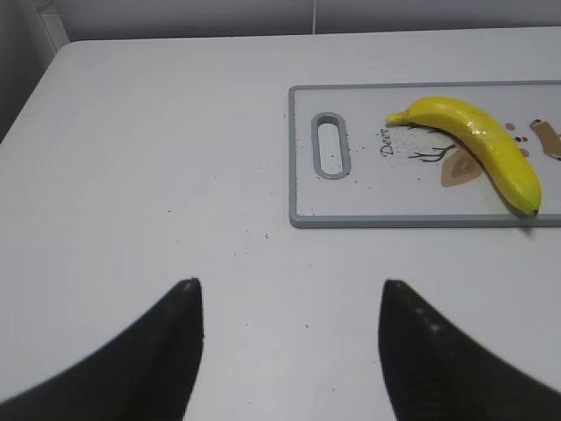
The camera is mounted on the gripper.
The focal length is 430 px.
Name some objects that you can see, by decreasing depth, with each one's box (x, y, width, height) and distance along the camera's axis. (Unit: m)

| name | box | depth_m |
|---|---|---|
| gray cutting board | [289, 81, 272, 147] | 0.450 |
| yellow banana | [386, 96, 156, 119] | 0.431 |

